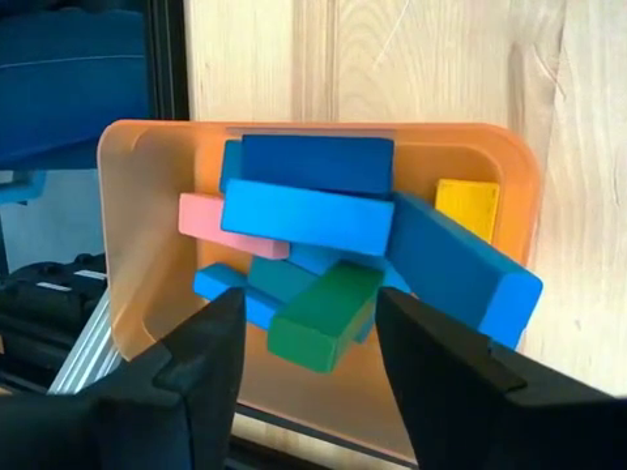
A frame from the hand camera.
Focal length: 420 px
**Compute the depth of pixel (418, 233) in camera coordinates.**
Roughly 169 millimetres from the viewpoint.

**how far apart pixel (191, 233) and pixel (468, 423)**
Approximately 200 millimetres.

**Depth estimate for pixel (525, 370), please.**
Close to 65 millimetres.

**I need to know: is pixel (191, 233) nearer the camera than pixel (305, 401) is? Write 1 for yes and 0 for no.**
0

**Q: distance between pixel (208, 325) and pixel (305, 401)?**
Approximately 133 millimetres.

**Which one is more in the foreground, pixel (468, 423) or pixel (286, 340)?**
Pixel (468, 423), I think.

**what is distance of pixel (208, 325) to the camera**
About 77 millimetres from the camera.

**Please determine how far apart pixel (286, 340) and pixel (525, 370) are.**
91 millimetres

